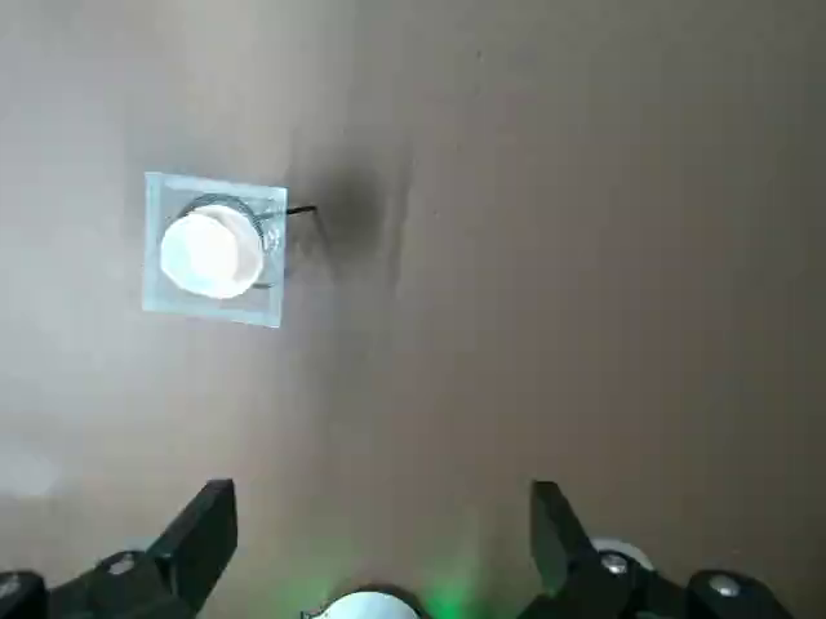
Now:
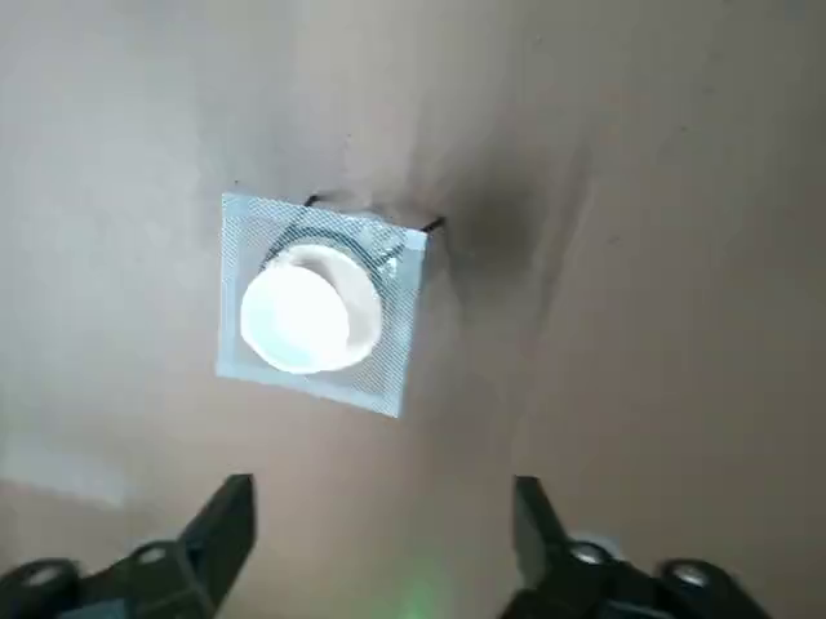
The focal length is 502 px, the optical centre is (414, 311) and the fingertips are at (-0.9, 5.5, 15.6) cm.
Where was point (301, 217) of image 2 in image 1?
[205, 186]
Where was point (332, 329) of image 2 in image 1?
[229, 261]
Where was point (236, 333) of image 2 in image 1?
[157, 270]
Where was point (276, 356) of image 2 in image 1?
[189, 284]
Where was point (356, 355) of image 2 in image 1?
[247, 284]
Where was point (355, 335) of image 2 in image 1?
[245, 268]
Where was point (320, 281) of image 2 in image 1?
[220, 226]
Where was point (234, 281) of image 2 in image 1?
[155, 232]
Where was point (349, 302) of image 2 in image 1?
[240, 243]
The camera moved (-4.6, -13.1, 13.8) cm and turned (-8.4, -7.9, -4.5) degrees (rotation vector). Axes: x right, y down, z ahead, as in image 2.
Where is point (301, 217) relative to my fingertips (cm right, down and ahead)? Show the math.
Same point in image 1: (205, 186)
Lens distortion: small
With the camera's turn undone = (205, 186) rotated by (8.4, 7.9, 4.5) degrees = (287, 98)
Disparity in y = 98 - 217 = -119 px
Pixels from centre = 98 - 311 = -213 px
Depth = (focal length × move down - pixels from centre × move ahead) / disparity = (502 × (-13.1) - (-213) × 13.8) / (-119) = (-6576.2 - (-2939.4)) / (-119) = -3636.8 / (-119) = 30.6 cm
Right of the camera = (x - centre x) × depth / focal length = (301 - 414) × 30.6 / 502 = -6.9 cm
Down from the camera = (y - centre y) × depth / focal length = (217 - 311) × 30.6 / 502 = -5.7 cm
Offset = (right, down, depth) - fingertips = (-6.9, -5.7, 30.6) - (-0.9, 5.5, 15.6) = (-6.0, -11.2, 15.0) cm
If I closed now, would that point be between the fingertips? no
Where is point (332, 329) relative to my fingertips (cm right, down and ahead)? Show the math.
Same point in image 1: (229, 261)
Lens distortion: small
With the camera's turn undone = (229, 261) rotated by (8.4, 7.9, 4.5) degrees = (308, 177)
Disparity in y = 177 - 329 = -152 px
Pixels from centre = 177 - 311 = -134 px
Depth = (focal length × move down - pixels from centre × move ahead) / disparity = (502 × (-13.1) - (-134) × 13.8) / (-152) = (-6576.2 - (-1849.2)) / (-152) = -4727 / (-152) = 31.1 cm
Right of the camera = (x - centre x) × depth / focal length = (332 - 414) × 31.1 / 502 = -5.1 cm
Down from the camera = (y - centre y) × depth / focal length = (329 - 311) × 31.1 / 502 = 1.1 cm
Offset = (right, down, depth) - fingertips = (-5.1, 1.1, 31.1) - (-0.9, 5.5, 15.6) = (-4.2, -4.4, 15.5) cm
If I closed now, would that point be between the fingertips? no
